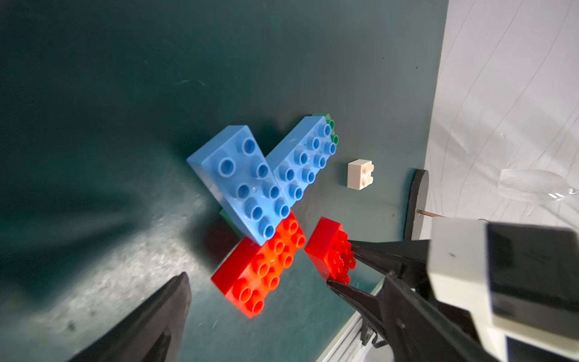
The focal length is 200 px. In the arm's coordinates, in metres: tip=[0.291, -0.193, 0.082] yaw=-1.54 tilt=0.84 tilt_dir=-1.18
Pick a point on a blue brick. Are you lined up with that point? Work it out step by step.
Blue brick: pixel (298, 157)
Going straight down, the gripper lands at: (215, 238)
Offset right in the image ≈ 0.044 m
Offset up in the image ≈ 0.053 m
Image right, in the arm's axes = (cos(yaw), sin(yaw)) = (cos(-1.54), sin(-1.54)) = (0.031, -1.000)
Image up, in the arm's axes = (-sin(yaw), cos(yaw)) = (1.000, 0.031)
Move = offset right * image right + offset up * image up = 0.044 * (0.031, -1.000) + 0.053 * (1.000, 0.031) = (0.054, -0.042) m
Target = tip + move = (0.291, -0.193) + (0.054, -0.042) = (0.345, -0.235) m
Length of the move = sqrt(0.054^2 + (-0.042)^2) = 0.068 m
Lined up (within 0.02 m)? 0.068 >= 0.02, so no
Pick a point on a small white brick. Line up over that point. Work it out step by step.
Small white brick: pixel (360, 167)
Going straight down, the gripper lands at: (215, 238)
Offset right in the image ≈ 0.187 m
Offset up in the image ≈ 0.027 m
Image right, in the arm's axes = (cos(yaw), sin(yaw)) = (cos(-1.54), sin(-1.54)) = (0.031, -1.000)
Image up, in the arm's axes = (-sin(yaw), cos(yaw)) = (1.000, 0.031)
Move = offset right * image right + offset up * image up = 0.187 * (0.031, -1.000) + 0.027 * (1.000, 0.031) = (0.033, -0.186) m
Target = tip + move = (0.291, -0.193) + (0.033, -0.186) = (0.324, -0.379) m
Length of the move = sqrt(0.033^2 + (-0.186)^2) = 0.189 m
Lined up before moving (within 0.02 m)? 0.189 >= 0.02, so no
